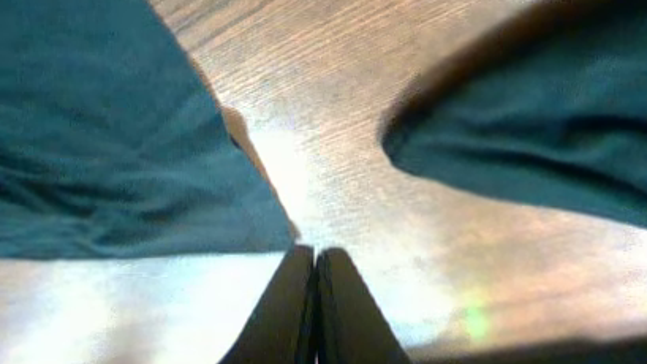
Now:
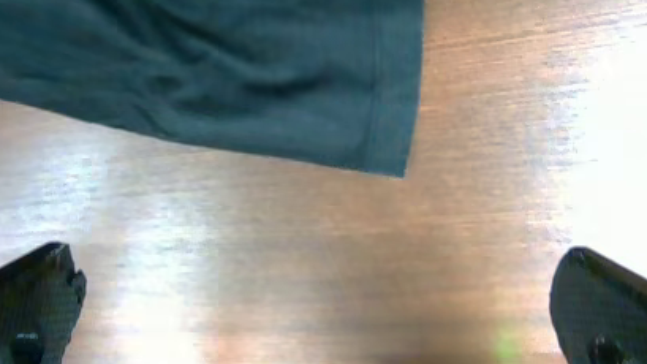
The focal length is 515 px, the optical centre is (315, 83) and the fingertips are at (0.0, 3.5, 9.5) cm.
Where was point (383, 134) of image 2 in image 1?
[262, 223]
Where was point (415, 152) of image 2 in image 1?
[295, 229]
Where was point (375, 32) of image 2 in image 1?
[203, 166]
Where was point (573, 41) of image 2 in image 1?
[373, 127]
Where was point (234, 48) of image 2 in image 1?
[113, 196]
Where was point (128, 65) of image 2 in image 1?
[46, 221]
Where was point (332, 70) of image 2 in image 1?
[193, 194]
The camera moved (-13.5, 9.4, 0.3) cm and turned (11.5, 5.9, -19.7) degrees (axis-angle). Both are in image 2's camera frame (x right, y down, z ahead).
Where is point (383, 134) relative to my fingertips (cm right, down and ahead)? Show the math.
Same point in image 1: (262, 223)
Lens distortion: small
Corrected for the turn = (262, 223) rotated by (-11.5, -5.9, 19.7) degrees = (135, 305)
Disparity in x = 135 - 383 = -248 px
Pixels from centre = 135 - 315 = -180 px
Depth = (focal length × move right - pixels from centre × move ahead) / disparity = (515 × (-13.5) - (-180) × 0.3) / (-248) = (-6952.5 - (-54)) / (-248) = -6898.5 / (-248) = 27.8 cm
Right of the camera = (x - centre x) × depth / focal length = (383 - 315) × 27.8 / 515 = 3.7 cm
Down from the camera = (y - centre y) × depth / focal length = (134 - 83) × 27.8 / 515 = 2.8 cm
Offset = (right, down, depth) - fingertips = (3.7, 2.8, 27.8) - (0.0, 3.5, 9.5) = (3.7, -0.7, 18.3) cm
Between the fingers? no
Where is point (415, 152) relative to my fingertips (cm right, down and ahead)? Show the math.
Same point in image 1: (295, 229)
Lens distortion: small
Corrected for the turn = (295, 229) rotated by (-11.5, -5.9, 19.7) degrees = (167, 323)
Disparity in x = 167 - 415 = -248 px
Pixels from centre = 167 - 315 = -148 px
Depth = (focal length × move right - pixels from centre × move ahead) / disparity = (515 × (-13.5) - (-148) × 0.3) / (-248) = (-6952.5 - (-44.4)) / (-248) = -6908.1 / (-248) = 27.9 cm
Right of the camera = (x - centre x) × depth / focal length = (415 - 315) × 27.9 / 515 = 5.4 cm
Down from the camera = (y - centre y) × depth / focal length = (152 - 83) × 27.9 / 515 = 3.7 cm
Offset = (right, down, depth) - fingertips = (5.4, 3.7, 27.9) - (0.0, 3.5, 9.5) = (5.4, 0.2, 18.4) cm
Between the fingers? no
